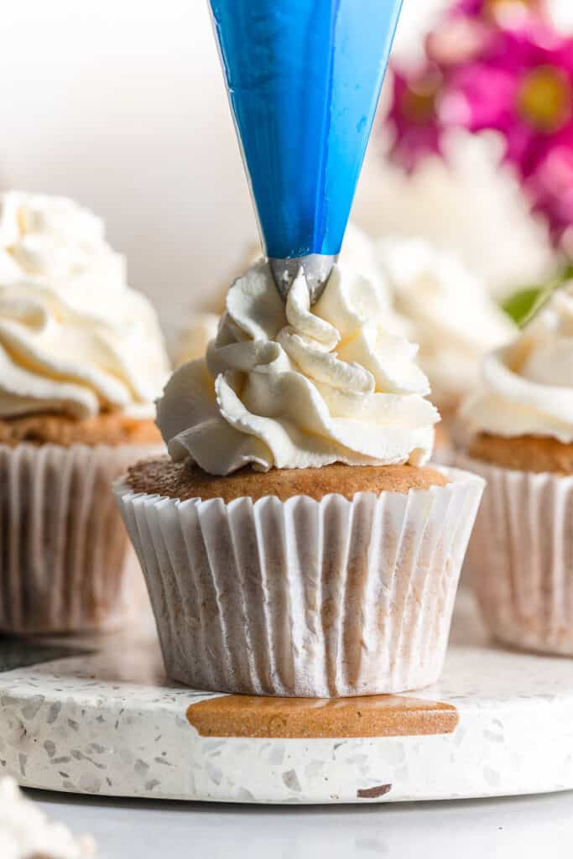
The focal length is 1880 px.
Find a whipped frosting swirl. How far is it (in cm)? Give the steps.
Pixel: (299, 382)
Endpoints: (159, 400), (423, 374)
Size in pixels = √((423 - 159)² + (400 - 374)²) = 265 px
True size ≈ 5.1 cm
Depth = focal length × true size / size in pixels = 1880 × 5.1 / 265 = 36.2 cm
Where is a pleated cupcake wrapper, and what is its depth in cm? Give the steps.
Pixel: (304, 585)
Endpoints: (149, 591), (456, 583)
Size in pixels = √((456 - 149)² + (591 - 583)²) = 307 px
True size ≈ 5.8 cm
Depth = focal length × true size / size in pixels = 1880 × 5.8 / 307 = 35.5 cm
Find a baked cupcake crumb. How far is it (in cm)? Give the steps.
Pixel: (277, 480)
Endpoints: (127, 480), (446, 480)
Size in pixels = 446 - 127 = 319 px
True size ≈ 6.0 cm
Depth = focal length × true size / size in pixels = 1880 × 6.0 / 319 = 35.4 cm
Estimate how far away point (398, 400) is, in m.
0.363
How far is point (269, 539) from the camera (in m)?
0.349
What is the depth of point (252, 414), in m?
0.357
